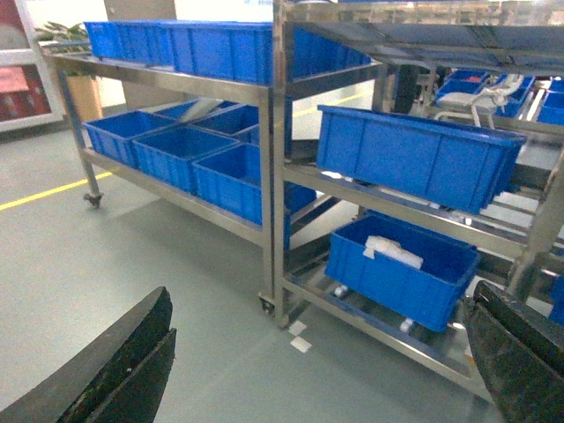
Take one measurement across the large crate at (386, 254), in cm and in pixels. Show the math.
Real size ≈ 42.9 cm
Opposite edges: (338, 230), (462, 293)
Size in the image = √((462 − 338)² + (293 − 230)²) = 139 px
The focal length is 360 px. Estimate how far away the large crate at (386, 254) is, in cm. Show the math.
Depth = focal length × real size ÷ size in the image = 360 × 42.9 ÷ 139 = 111.1 cm
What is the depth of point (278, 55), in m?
0.884
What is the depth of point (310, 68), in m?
1.176
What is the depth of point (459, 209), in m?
0.798
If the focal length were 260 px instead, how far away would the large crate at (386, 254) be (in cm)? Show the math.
Depth = focal length × real size ÷ size in the image = 260 × 42.9 ÷ 139 = 80.2 cm
